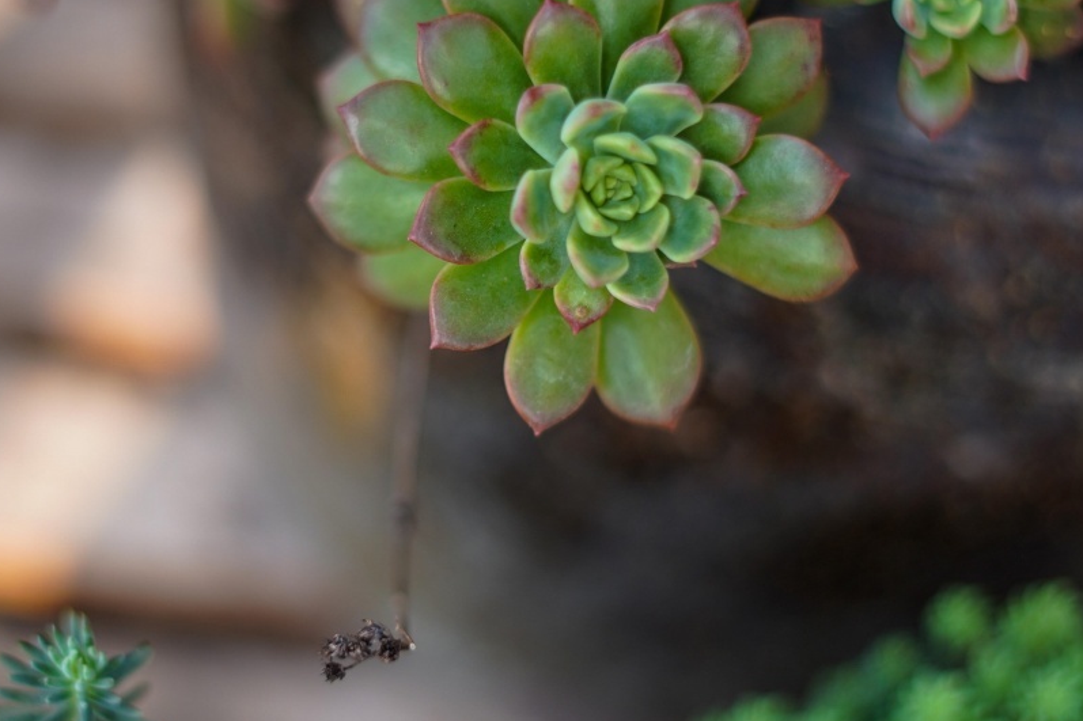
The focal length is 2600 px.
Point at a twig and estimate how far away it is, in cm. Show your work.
Location: (401, 515)
Opposite edges: (370, 657), (424, 317)
Span in pixels = sqrt((424 - 370)**2 + (657 - 317)**2) = 344 px
Physical span ~ 4.4 cm
Depth = focal length * physical span / span in pixels = 2600 * 4.4 / 344 = 33.3 cm
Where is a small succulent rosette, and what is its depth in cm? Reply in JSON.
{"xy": [582, 147], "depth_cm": 28.5}
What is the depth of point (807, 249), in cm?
29.3
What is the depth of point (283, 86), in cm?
36.4
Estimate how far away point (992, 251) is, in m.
0.335
